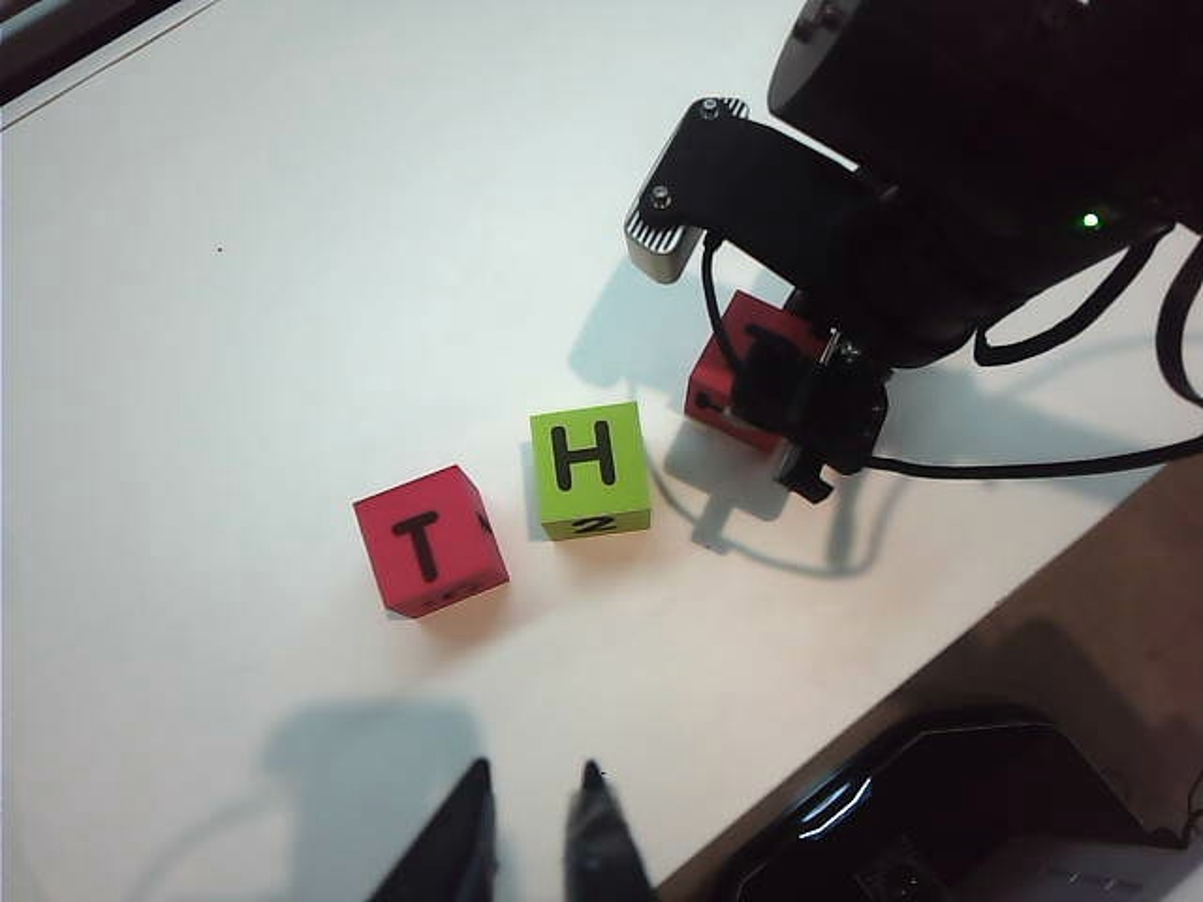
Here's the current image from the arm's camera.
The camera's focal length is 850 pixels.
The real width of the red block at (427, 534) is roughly 0.054m.
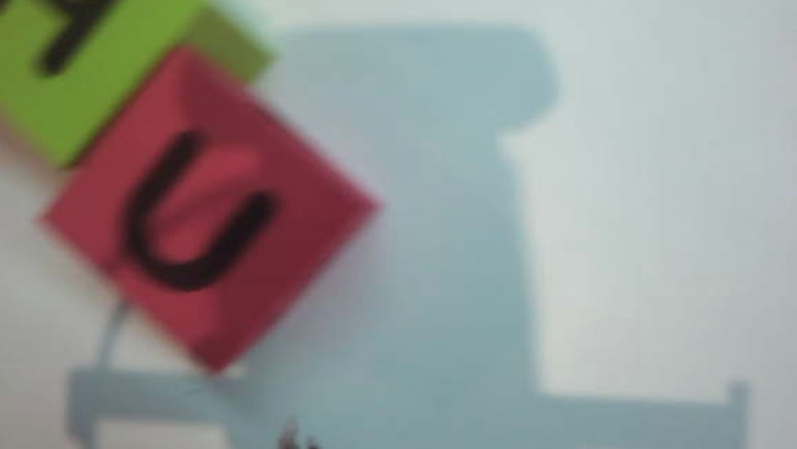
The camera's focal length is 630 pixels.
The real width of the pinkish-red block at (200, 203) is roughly 0.052m.
